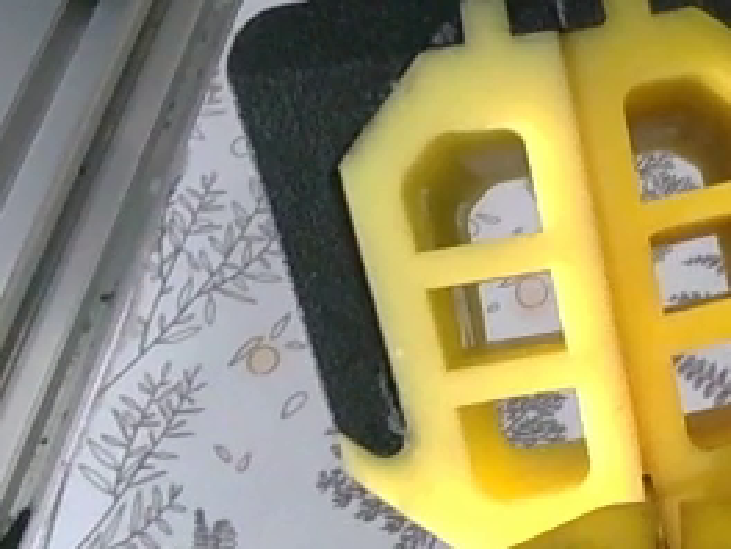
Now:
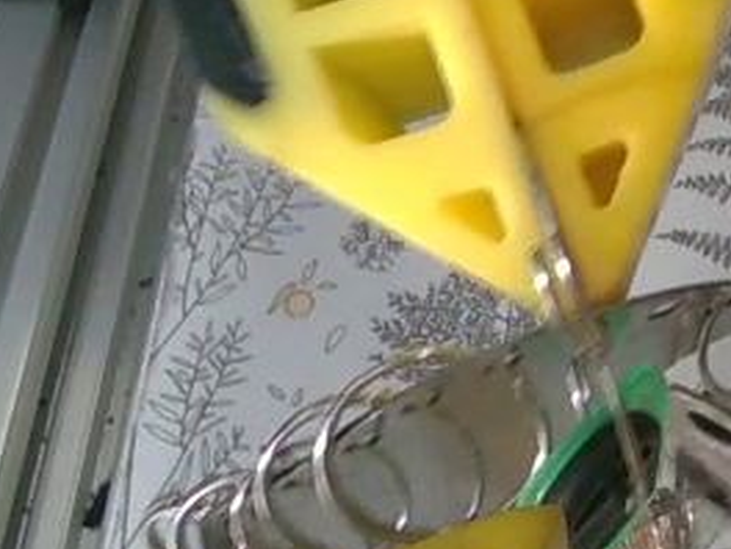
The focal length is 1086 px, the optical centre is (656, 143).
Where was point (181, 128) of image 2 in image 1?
[171, 140]
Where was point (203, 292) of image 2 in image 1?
[165, 330]
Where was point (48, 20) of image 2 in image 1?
[57, 1]
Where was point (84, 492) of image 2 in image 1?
[2, 515]
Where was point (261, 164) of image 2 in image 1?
[250, 201]
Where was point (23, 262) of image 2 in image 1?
out of view
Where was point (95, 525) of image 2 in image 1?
out of view
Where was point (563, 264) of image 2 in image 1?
moved
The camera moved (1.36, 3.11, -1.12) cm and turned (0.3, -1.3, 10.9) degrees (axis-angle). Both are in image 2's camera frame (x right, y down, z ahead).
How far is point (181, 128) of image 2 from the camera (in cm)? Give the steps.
Same point in image 1: (171, 140)
Lens distortion: small
Corrected for the turn = (171, 140) rotated by (-0.3, 1.3, -10.9) degrees = (209, 234)
Disparity in y = 234 - 128 = 106 px
Pixels from centre = 234 - 143 = 91 px
Depth = (focal length · move down - pixels from centre · move ahead) / disparity = (1086 · 3.11 - 91 · (-1.12)) / 106 = (3377.46 - (-101.92)) / 106 = 3479.38 / 106 = 32.8 cm
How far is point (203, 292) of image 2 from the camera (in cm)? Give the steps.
Same point in image 1: (165, 330)
Lens distortion: small
Corrected for the turn = (165, 330) rotated by (-0.3, 1.3, -10.9) degrees = (238, 420)
Disparity in y = 420 - 292 = 128 px
Pixels from centre = 420 - 143 = 277 px
Depth = (focal length · move down - pixels from centre · move ahead) / disparity = (1086 · 3.11 - 277 · (-1.12)) / 128 = (3377.46 - (-310.24)) / 128 = 3687.7 / 128 = 28.8 cm
